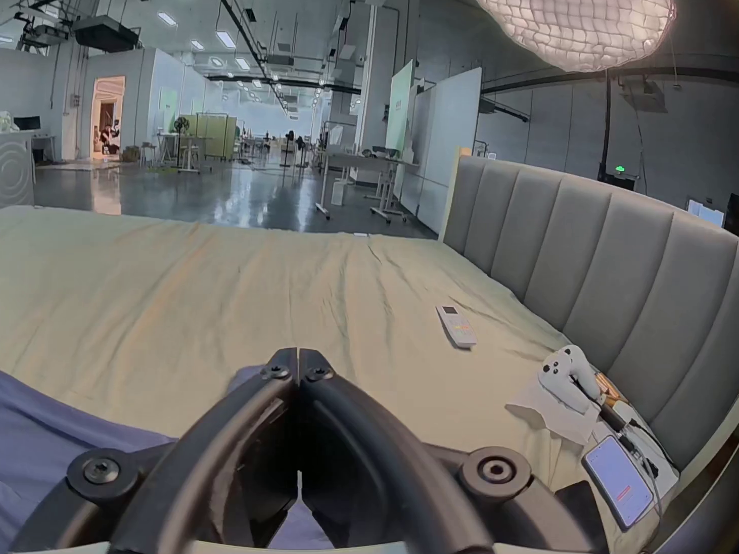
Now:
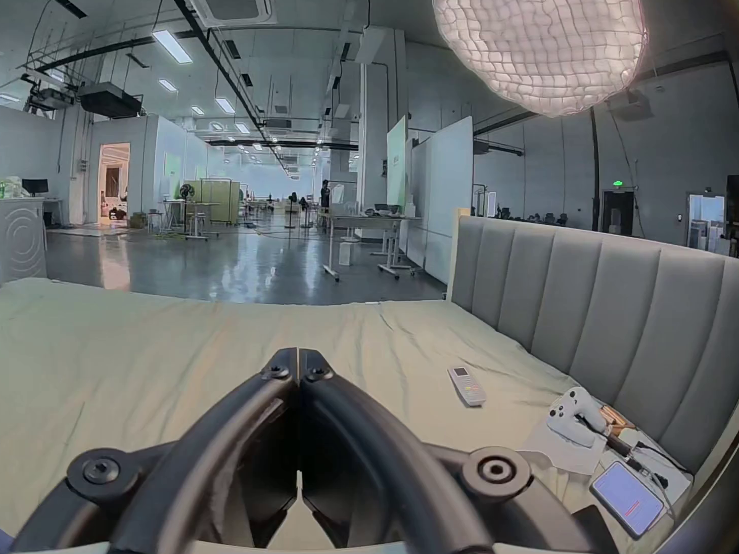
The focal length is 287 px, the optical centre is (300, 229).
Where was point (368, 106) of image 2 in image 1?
[375, 49]
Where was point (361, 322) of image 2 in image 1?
[347, 250]
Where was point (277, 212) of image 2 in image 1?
[273, 150]
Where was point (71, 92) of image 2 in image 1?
[65, 27]
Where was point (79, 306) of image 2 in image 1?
[57, 228]
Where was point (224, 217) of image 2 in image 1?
[218, 151]
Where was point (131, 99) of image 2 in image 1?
[128, 32]
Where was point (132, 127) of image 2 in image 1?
[128, 60]
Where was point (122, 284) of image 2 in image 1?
[110, 214]
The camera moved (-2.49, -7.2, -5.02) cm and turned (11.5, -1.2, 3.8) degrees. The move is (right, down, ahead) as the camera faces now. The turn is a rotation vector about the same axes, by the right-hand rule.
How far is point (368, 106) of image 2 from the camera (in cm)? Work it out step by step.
Match in image 1: (375, 49)
Lens distortion: too large to triangulate
Depth by eye: about 574.5 cm
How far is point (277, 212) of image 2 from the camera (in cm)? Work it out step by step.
Match in image 1: (273, 150)
Lens distortion: small
Without the rotation = (273, 150) rotated by (-11.5, 1.2, -3.8) degrees = (277, 211)
Shift in y = 211 - 212 = -1 px, too small to triangulate
Depth by eye: about 708.1 cm
